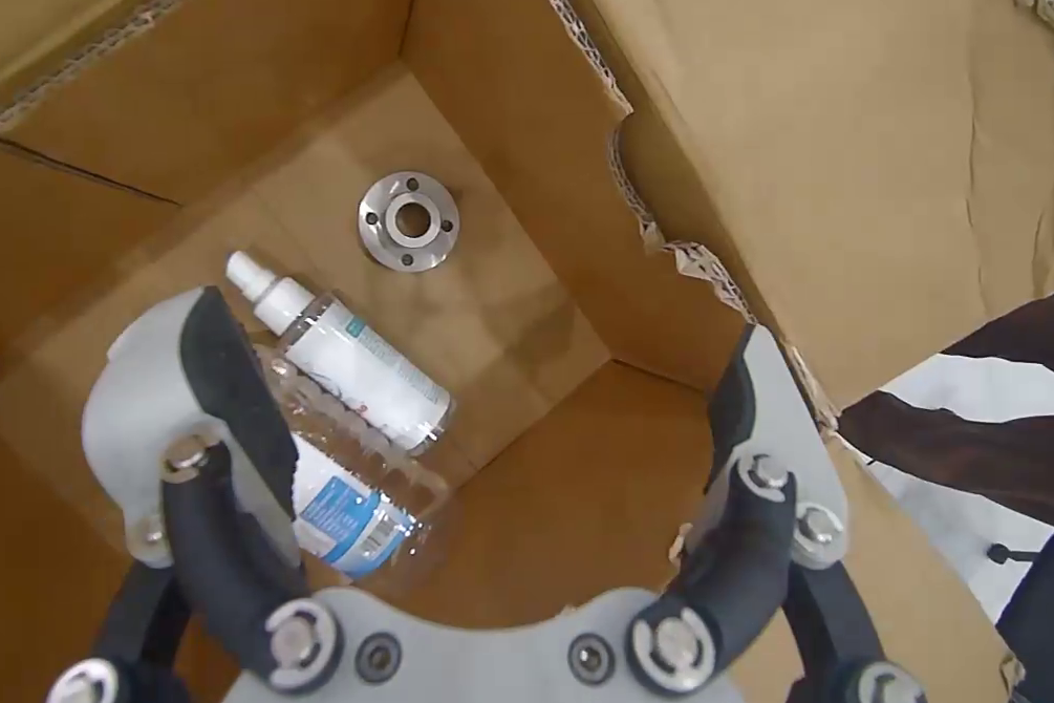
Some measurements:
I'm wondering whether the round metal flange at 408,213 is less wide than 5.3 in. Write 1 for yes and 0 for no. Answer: 1
